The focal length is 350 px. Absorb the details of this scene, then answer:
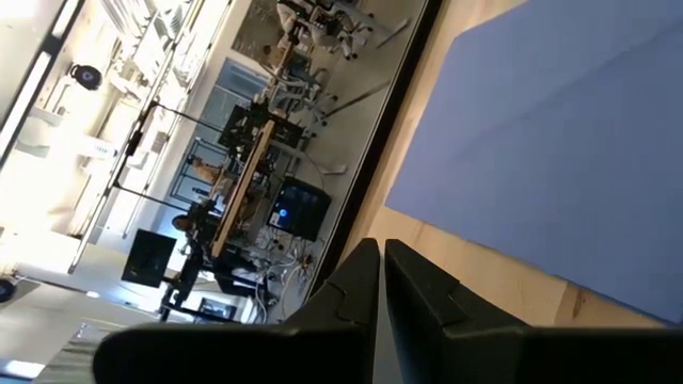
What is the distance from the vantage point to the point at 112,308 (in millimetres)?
3921

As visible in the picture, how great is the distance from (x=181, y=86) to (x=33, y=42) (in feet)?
5.944

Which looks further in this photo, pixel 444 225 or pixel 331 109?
pixel 331 109

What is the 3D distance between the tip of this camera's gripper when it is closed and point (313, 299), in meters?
0.047

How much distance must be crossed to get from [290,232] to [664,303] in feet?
10.240

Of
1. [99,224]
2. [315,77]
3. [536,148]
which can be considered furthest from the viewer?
[315,77]

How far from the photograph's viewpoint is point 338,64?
4.618m

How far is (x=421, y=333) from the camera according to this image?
2.63 inches

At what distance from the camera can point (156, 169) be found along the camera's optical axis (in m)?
3.829

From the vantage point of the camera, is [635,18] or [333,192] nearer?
[635,18]

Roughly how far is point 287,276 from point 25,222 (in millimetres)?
2931

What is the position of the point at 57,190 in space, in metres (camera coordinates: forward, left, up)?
(3.844, 3.227, 0.048)

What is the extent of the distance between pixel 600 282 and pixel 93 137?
491.4 centimetres

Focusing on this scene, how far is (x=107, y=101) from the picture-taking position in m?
4.030

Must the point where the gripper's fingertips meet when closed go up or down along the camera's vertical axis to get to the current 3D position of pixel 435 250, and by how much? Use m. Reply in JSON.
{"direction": "down", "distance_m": 0.029}

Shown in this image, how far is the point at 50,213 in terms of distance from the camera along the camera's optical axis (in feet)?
12.699

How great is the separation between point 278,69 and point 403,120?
4.219 metres

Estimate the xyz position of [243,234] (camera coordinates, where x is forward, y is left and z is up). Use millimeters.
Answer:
(3405, 986, -389)

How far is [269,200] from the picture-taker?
333.3 centimetres

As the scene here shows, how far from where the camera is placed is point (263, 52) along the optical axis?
438.3 cm

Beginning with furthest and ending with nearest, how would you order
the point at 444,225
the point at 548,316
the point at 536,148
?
the point at 444,225 → the point at 536,148 → the point at 548,316

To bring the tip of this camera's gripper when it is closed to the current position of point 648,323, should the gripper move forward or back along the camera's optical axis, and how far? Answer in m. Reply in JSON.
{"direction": "forward", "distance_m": 0.042}

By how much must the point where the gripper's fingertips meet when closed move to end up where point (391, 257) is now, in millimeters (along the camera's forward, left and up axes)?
(-19, -2, 3)

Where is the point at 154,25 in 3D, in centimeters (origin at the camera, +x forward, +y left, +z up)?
(403.1, 223.5, 199.9)

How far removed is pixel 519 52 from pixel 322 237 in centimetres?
289.0

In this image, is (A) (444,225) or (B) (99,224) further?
(B) (99,224)

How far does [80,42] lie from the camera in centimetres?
355.4
